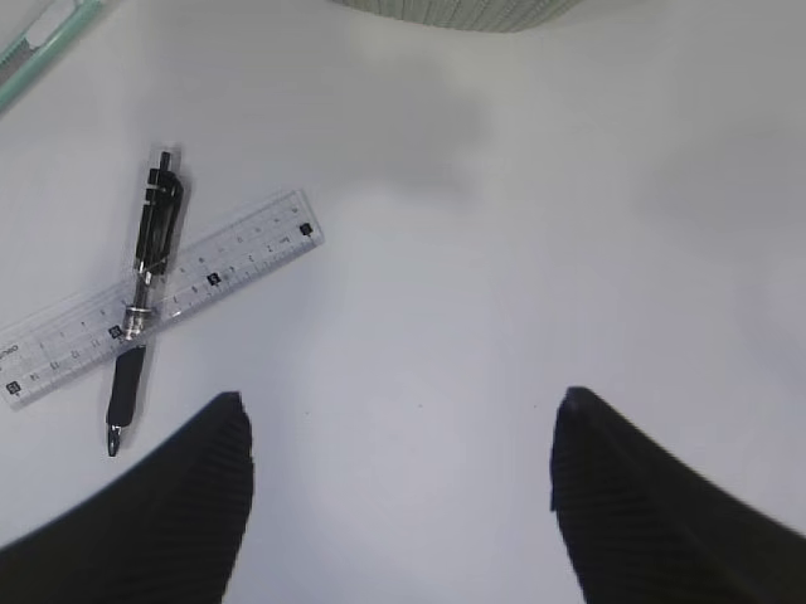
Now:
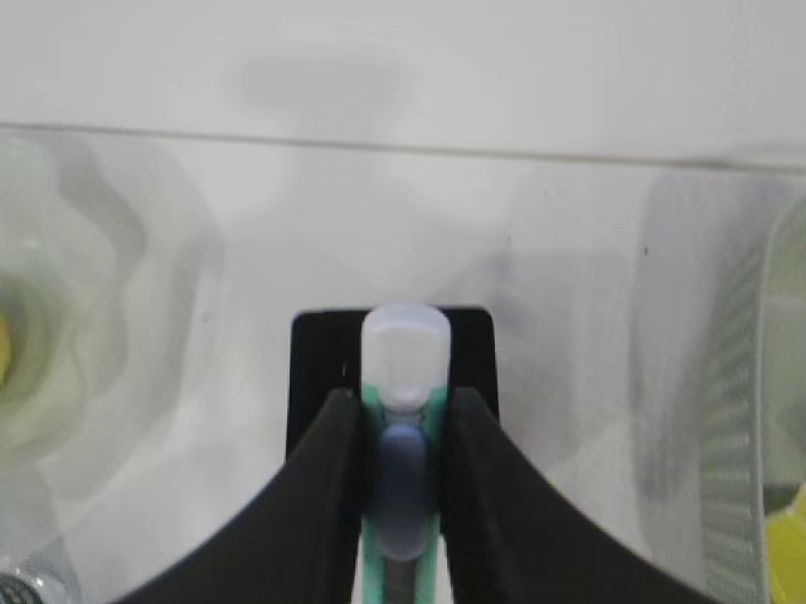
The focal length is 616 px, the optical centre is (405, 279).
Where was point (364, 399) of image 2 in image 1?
on the gripper
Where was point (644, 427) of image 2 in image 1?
out of view
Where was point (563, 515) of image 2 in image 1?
on the gripper
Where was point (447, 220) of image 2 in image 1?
out of view
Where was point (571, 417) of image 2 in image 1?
out of view
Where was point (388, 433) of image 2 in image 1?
moved
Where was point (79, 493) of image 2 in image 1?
out of view
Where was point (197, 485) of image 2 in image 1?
out of view
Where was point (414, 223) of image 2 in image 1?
out of view
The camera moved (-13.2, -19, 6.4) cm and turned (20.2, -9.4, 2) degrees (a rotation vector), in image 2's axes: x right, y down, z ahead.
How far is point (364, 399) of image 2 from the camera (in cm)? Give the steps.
Same point in image 1: it moves with the camera, so can't triangulate
Depth by eye ≈ 10.8 cm
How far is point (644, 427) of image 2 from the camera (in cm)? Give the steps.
Same point in image 1: out of view, so can't triangulate
Depth by eye ≈ 30.1 cm
